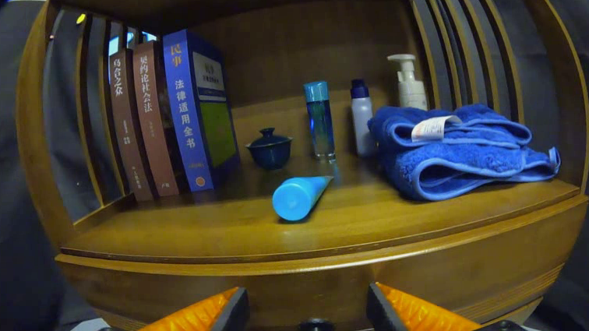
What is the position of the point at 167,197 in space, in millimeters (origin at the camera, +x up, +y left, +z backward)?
(-49, 183, -334)

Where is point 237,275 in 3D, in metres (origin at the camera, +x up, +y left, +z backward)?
(-0.072, 0.034, -0.132)

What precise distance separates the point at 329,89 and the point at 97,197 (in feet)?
1.434

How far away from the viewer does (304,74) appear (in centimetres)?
46.1

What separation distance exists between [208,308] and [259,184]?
222mm

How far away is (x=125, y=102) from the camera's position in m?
0.299

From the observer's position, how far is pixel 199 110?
0.332 metres

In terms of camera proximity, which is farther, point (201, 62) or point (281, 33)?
point (281, 33)

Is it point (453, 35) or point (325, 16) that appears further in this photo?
point (325, 16)

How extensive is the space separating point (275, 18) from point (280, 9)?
2.8 cm

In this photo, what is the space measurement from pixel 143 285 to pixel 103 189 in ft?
0.679

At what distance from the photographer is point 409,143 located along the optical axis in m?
0.203

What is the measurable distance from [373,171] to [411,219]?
0.144 m

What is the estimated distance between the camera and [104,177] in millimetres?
276

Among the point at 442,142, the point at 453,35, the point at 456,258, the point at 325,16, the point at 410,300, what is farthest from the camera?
the point at 325,16

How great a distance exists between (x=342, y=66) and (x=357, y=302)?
45.5 centimetres

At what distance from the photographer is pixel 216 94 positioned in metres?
0.410

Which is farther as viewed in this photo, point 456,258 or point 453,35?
point 453,35

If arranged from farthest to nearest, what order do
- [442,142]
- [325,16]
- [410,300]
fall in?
[325,16], [442,142], [410,300]

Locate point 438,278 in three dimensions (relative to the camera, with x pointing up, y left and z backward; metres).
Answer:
(-0.078, -0.089, -0.125)

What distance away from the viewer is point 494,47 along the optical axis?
0.218 meters

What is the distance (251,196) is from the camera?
0.916 feet

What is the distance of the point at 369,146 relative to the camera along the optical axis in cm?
38.6
